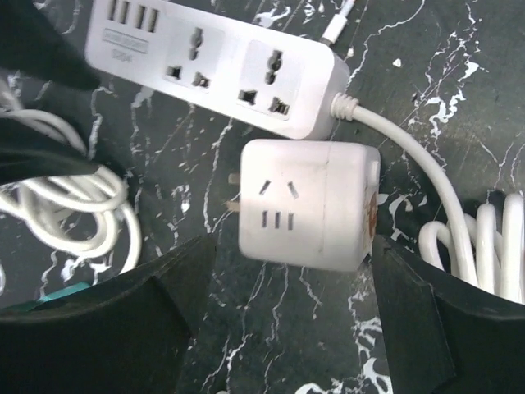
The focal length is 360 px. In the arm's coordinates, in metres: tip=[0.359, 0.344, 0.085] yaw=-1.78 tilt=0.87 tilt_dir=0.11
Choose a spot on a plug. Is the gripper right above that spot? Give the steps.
Plug: pixel (309, 180)
Where the gripper would land: (300, 238)
Gap right in the picture ≈ 0.005 m
Gap up in the picture ≈ 0.026 m
Picture right, in the arm's axes = (cos(yaw), sin(yaw)) = (cos(-1.78), sin(-1.78)) = (-0.208, -0.978)
Picture up, in the arm's axes = (-sin(yaw), cos(yaw)) = (0.978, -0.208)
Move = gap right · picture right + gap up · picture up = 0.005 · (-0.208, -0.978) + 0.026 · (0.978, -0.208) = (0.024, -0.010) m
Target = tip + move = (0.359, 0.344) + (0.024, -0.010) = (0.383, 0.334) m
Distance to move = √(0.024² + (-0.010)²) = 0.026 m
Lined up (within 0.02 m)? 0.026 ≥ 0.02, so no
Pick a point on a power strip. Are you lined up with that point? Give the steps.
Power strip: pixel (248, 71)
Where the gripper would land: (300, 238)
Gap right in the picture ≈ -0.036 m
Gap up in the picture ≈ 0.082 m
Picture right, in the arm's axes = (cos(yaw), sin(yaw)) = (cos(-1.78), sin(-1.78)) = (-0.208, -0.978)
Picture up, in the arm's axes = (-sin(yaw), cos(yaw)) = (0.978, -0.208)
Move = gap right · picture right + gap up · picture up = -0.036 · (-0.208, -0.978) + 0.082 · (0.978, -0.208) = (0.088, 0.018) m
Target = tip + move = (0.359, 0.344) + (0.088, 0.018) = (0.447, 0.362) m
Distance to move = √(0.088² + 0.018²) = 0.090 m
Lined up (within 0.02 m)? 0.090 ≥ 0.02, so no
